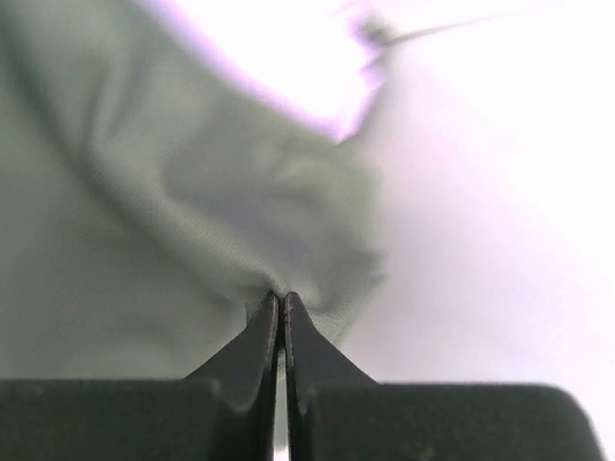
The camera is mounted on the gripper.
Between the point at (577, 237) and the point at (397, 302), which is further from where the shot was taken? the point at (397, 302)
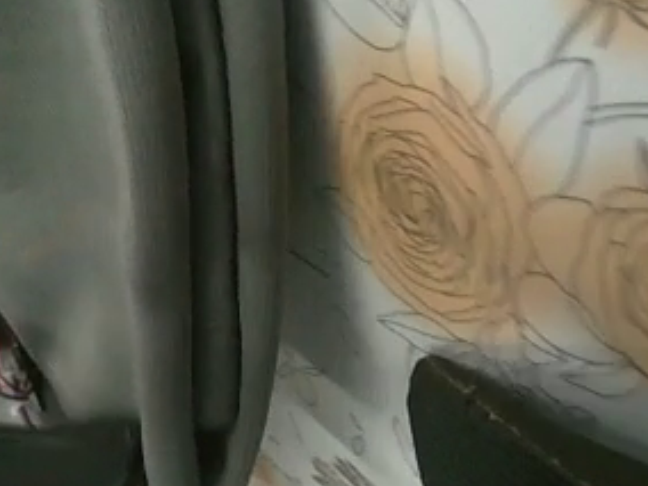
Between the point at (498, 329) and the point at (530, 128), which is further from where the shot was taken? the point at (498, 329)
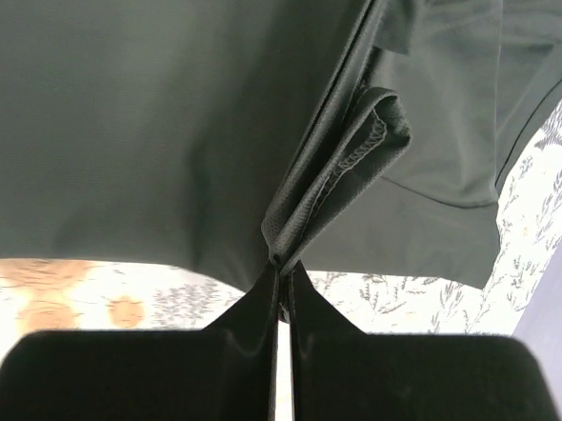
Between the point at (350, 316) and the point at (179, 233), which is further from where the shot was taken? the point at (350, 316)
